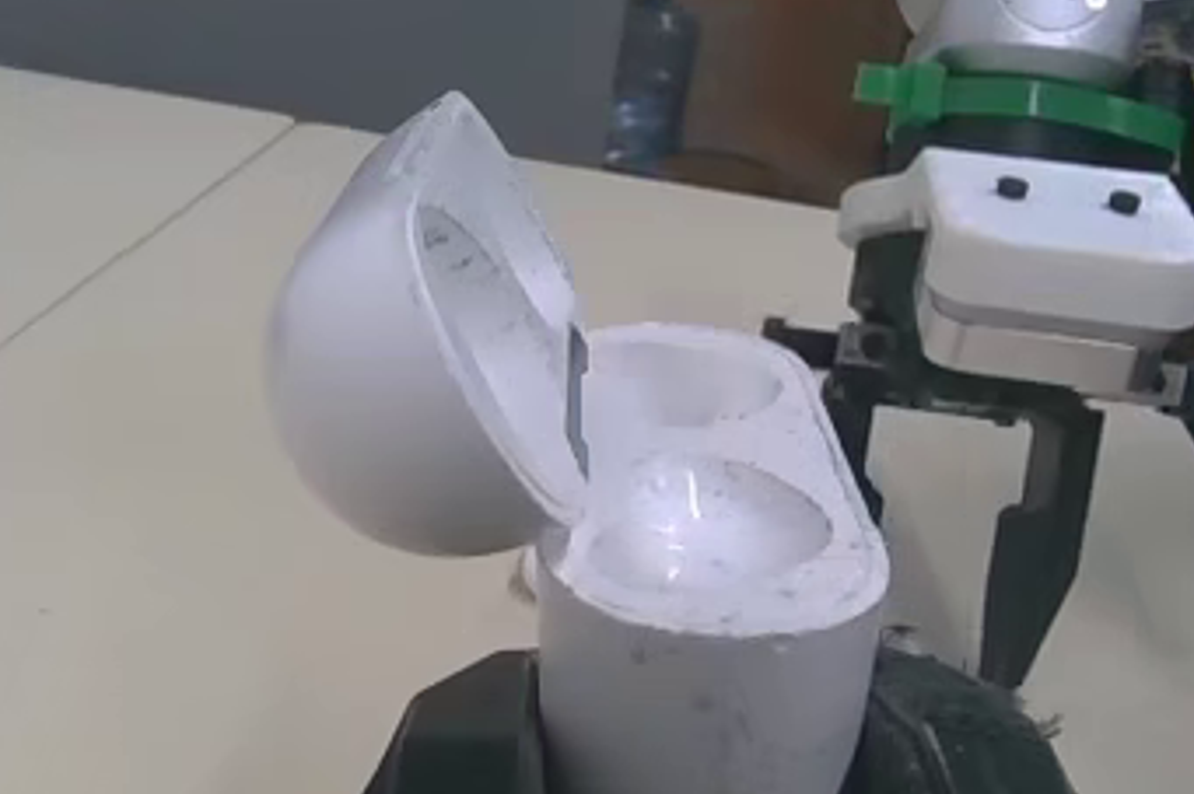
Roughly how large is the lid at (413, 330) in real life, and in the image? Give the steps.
Real size ≈ 2.2 cm
Edge pixels: (346, 190), (516, 543)
Apparent size = √((516 − 346)² + (543 − 190)²) = 392 px
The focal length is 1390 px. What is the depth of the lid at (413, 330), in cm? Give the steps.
Distance = focal length × real size / apparent size = 1390 × 2.2 / 392 = 7.8 cm
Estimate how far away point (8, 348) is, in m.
0.40
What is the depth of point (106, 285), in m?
0.45
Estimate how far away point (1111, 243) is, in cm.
23.6
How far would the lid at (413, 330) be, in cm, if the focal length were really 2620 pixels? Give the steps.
Distance = focal length × real size / apparent size = 2620 × 2.2 / 392 = 14.7 cm
